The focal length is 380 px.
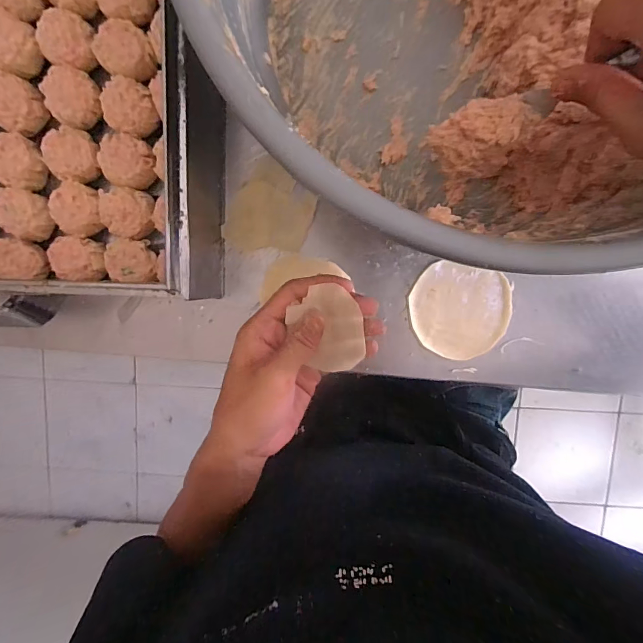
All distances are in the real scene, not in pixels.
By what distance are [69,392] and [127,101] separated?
4.060ft

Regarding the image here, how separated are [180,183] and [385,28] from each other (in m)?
0.214

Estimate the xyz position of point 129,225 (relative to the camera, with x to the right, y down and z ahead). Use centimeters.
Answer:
(-15.2, -7.6, 30.1)

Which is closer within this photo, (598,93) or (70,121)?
(598,93)

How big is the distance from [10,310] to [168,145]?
0.179 m

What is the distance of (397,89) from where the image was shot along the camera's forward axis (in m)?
0.314

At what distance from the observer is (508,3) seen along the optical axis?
27.8 centimetres

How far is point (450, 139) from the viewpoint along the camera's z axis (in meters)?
0.259

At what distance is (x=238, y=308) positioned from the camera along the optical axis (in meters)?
0.345

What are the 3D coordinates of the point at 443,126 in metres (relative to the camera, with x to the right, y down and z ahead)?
(0.085, -0.136, 0.263)

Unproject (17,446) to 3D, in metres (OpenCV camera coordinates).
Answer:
(-1.051, 0.434, 1.309)

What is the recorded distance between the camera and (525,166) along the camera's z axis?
0.292 meters

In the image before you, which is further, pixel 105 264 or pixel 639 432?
pixel 639 432

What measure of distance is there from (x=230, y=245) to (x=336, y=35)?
193mm

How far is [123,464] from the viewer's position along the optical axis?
1.236 meters

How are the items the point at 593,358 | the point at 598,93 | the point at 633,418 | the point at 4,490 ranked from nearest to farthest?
the point at 598,93 < the point at 593,358 < the point at 633,418 < the point at 4,490

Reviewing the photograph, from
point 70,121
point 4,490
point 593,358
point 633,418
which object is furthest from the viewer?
point 4,490

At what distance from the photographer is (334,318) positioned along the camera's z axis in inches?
10.95

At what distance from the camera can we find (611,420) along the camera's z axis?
115.1 cm

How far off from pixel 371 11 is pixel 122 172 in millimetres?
238

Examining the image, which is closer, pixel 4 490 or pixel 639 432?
pixel 639 432

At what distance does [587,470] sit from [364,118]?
1369 millimetres

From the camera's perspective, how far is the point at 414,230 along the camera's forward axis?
6.65 inches
